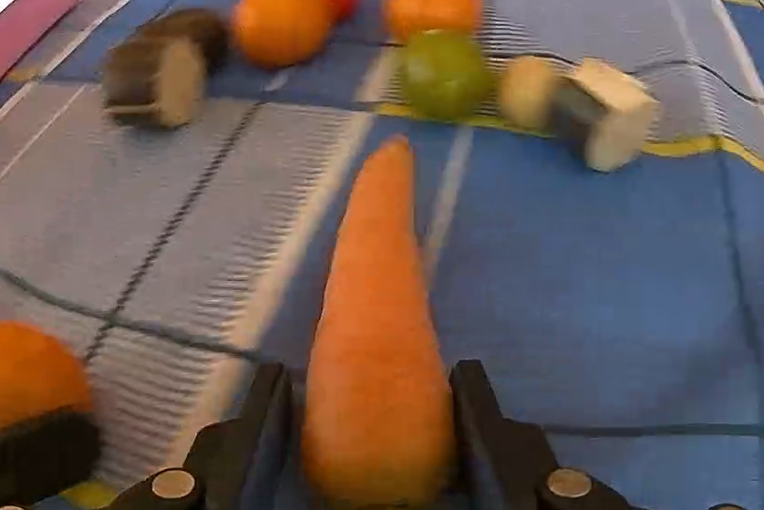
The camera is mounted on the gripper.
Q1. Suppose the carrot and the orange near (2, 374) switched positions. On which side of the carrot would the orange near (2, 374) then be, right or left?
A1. right

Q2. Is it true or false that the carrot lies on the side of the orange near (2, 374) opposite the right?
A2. false

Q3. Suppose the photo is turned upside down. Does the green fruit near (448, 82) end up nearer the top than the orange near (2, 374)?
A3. no

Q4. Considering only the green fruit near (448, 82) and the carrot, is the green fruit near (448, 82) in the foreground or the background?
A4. the background

